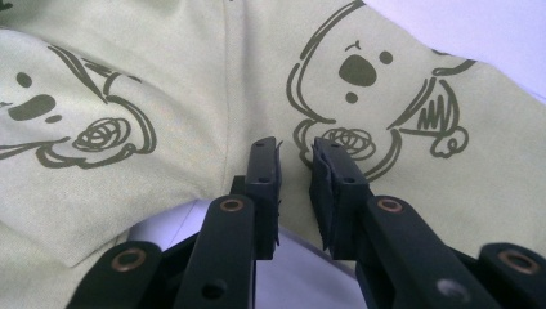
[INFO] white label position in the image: white label not visible
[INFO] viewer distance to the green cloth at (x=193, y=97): 112 mm
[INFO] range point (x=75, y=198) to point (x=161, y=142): 31 mm
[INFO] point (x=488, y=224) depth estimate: 108 mm
